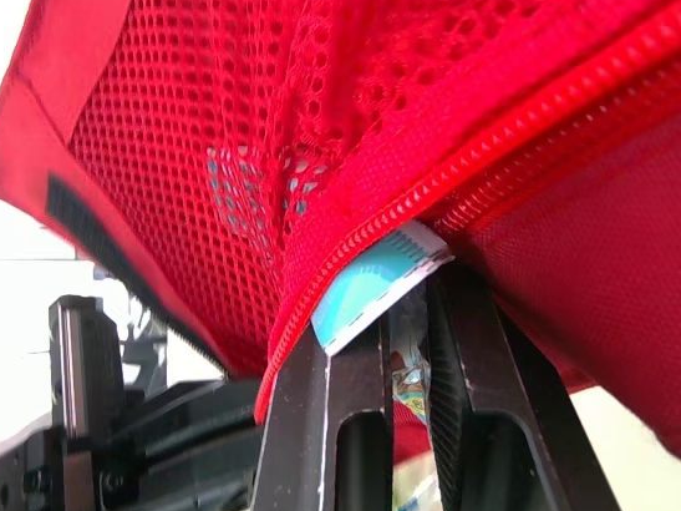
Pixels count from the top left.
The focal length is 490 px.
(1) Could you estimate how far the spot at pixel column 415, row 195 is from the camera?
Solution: 6.3 cm
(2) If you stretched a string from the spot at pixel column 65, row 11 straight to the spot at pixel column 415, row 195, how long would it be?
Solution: 12.2 cm
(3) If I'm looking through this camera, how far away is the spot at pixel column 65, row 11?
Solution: 13.0 cm
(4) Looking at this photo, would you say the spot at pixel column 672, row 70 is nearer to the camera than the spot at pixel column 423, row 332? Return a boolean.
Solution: true
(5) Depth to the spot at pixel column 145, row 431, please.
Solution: 13.6 cm
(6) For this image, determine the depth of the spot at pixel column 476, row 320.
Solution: 6.5 cm
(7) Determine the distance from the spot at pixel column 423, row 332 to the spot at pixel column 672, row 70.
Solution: 4.5 cm
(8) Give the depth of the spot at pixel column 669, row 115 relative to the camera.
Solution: 5.4 cm
